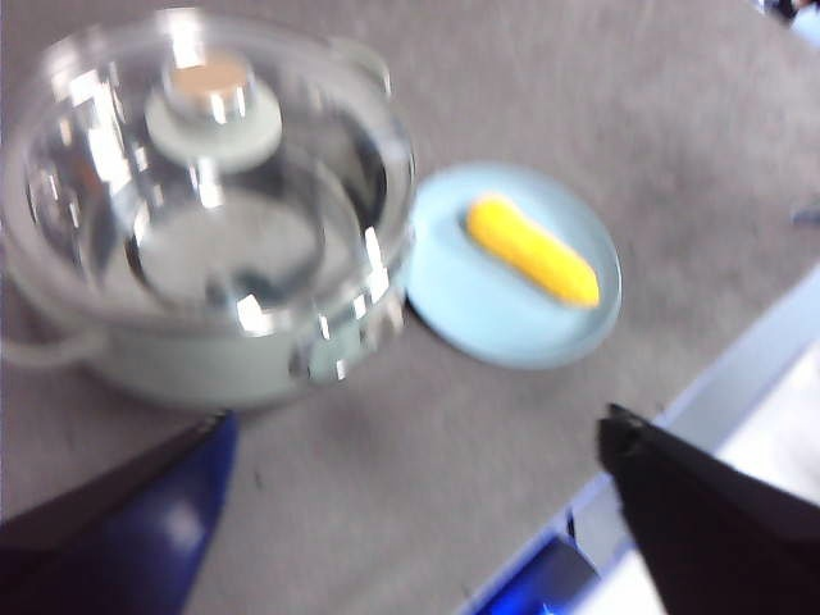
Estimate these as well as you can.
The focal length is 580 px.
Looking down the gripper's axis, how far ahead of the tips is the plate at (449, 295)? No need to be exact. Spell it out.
thirty-four centimetres
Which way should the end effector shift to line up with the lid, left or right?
left
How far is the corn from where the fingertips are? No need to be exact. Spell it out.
thirty-seven centimetres
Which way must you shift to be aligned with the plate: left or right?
right
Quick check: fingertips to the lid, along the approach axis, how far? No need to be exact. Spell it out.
thirty-three centimetres
